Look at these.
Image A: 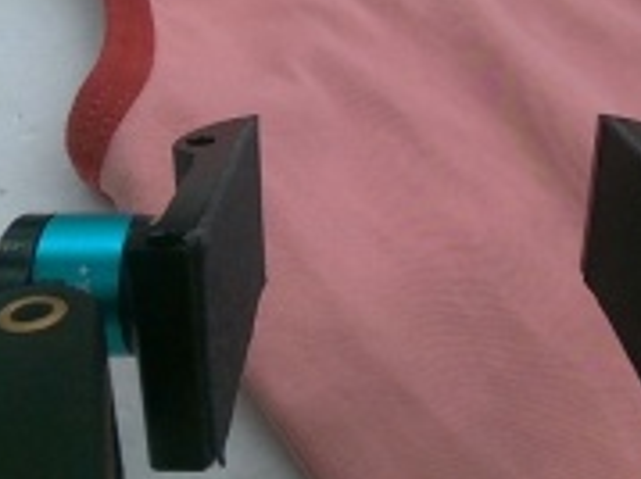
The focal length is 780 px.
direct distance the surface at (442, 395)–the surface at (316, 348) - 22 mm
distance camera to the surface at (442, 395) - 130 mm
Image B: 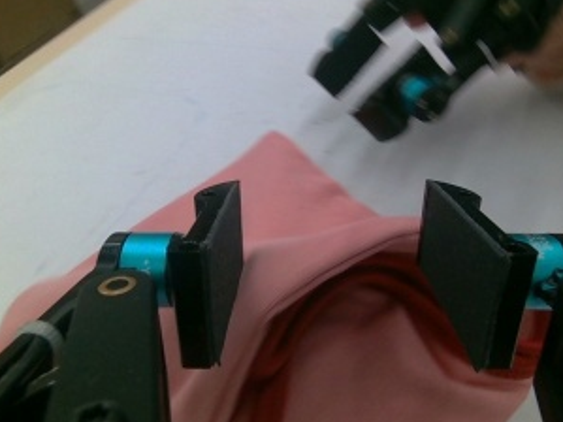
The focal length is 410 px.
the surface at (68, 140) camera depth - 299 mm
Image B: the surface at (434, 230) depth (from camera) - 98 mm
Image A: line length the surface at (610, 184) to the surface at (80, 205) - 91 mm
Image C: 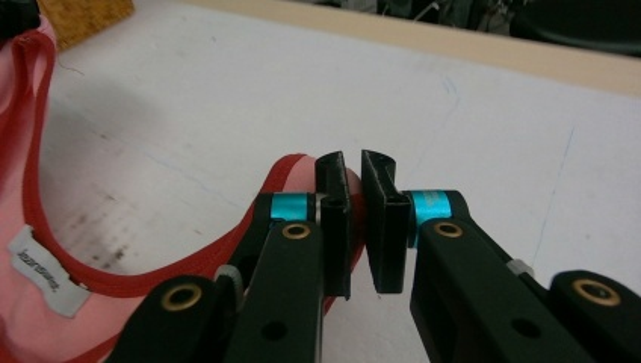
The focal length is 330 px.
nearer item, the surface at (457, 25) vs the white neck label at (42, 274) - the white neck label at (42, 274)
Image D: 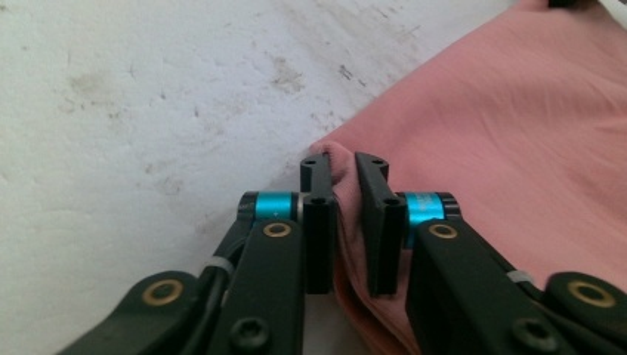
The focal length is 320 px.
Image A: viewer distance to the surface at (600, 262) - 104 mm
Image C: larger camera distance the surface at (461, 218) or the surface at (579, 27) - the surface at (579, 27)
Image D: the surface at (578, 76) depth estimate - 211 mm
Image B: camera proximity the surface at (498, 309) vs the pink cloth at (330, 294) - the surface at (498, 309)
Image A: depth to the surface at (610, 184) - 100 mm
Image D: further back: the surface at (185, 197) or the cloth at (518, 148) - the cloth at (518, 148)
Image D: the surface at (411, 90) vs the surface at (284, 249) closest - the surface at (284, 249)
